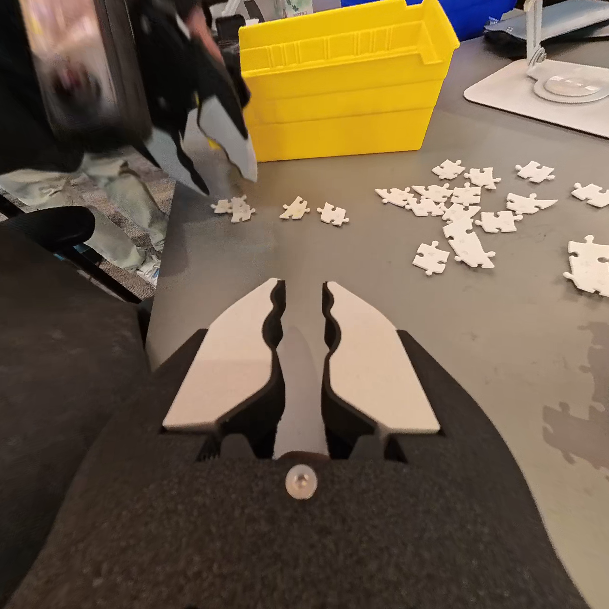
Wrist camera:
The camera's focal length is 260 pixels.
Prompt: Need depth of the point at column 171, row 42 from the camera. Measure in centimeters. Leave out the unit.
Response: 15.9

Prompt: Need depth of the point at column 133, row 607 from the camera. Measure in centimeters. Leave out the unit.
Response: 3.6

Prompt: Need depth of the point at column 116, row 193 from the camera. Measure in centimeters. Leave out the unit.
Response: 93.9

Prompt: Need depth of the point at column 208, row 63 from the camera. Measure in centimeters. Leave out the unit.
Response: 17.5

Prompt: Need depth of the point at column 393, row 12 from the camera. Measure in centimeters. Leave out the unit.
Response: 36.2

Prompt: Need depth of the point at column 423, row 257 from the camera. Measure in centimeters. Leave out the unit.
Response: 24.2

